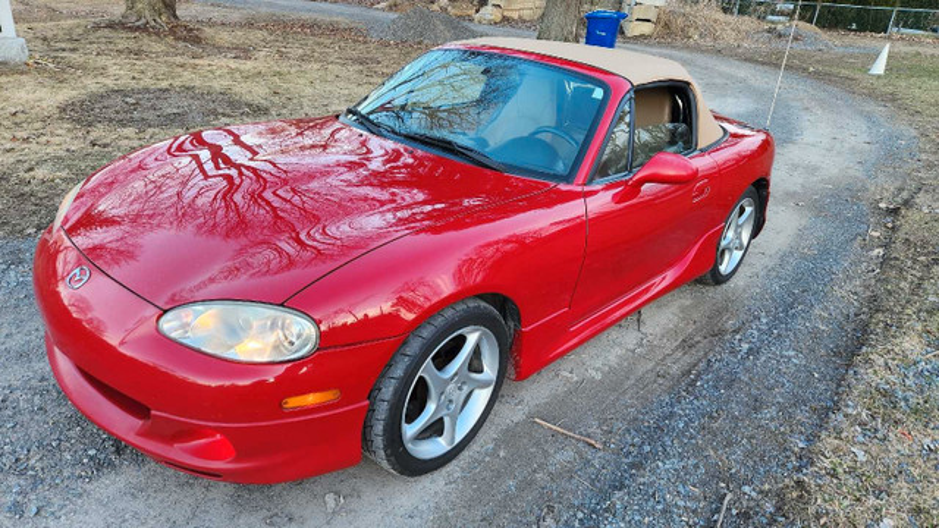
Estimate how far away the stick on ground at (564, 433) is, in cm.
293.8
